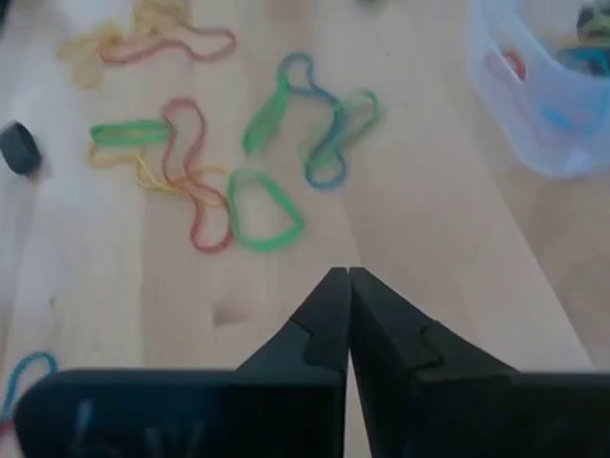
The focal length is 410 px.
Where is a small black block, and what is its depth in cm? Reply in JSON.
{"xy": [15, 140], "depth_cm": 34.4}
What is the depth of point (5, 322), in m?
0.273
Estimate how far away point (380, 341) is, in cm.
7.6
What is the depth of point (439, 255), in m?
0.238
